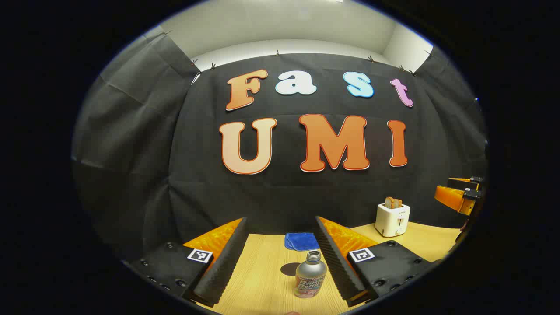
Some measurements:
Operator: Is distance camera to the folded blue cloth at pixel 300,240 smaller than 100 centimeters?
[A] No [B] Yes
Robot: B
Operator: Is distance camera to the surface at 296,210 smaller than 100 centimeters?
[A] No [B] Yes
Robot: B
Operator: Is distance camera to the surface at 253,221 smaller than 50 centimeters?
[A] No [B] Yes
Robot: A
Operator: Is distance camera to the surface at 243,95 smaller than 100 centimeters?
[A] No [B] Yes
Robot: B
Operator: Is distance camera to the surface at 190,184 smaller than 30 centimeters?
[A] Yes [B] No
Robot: B
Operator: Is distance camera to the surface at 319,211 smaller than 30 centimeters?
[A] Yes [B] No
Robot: B
